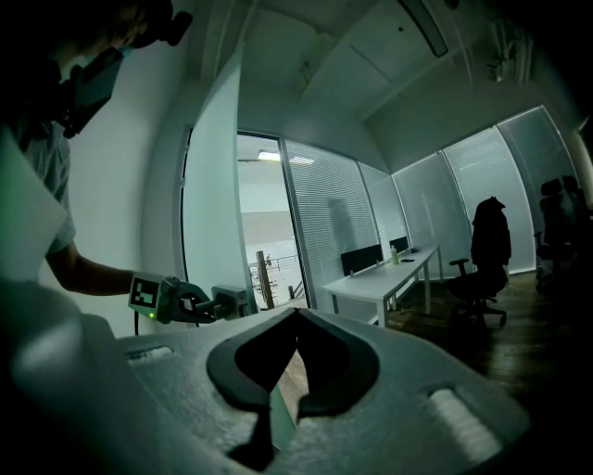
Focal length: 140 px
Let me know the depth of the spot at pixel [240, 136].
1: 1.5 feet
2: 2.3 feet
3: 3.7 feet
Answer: 3: 3.7 feet
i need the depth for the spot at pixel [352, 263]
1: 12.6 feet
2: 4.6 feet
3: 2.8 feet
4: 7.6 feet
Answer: 2: 4.6 feet
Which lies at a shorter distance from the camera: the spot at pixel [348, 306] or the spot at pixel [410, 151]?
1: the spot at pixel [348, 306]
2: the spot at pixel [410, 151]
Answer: 1: the spot at pixel [348, 306]
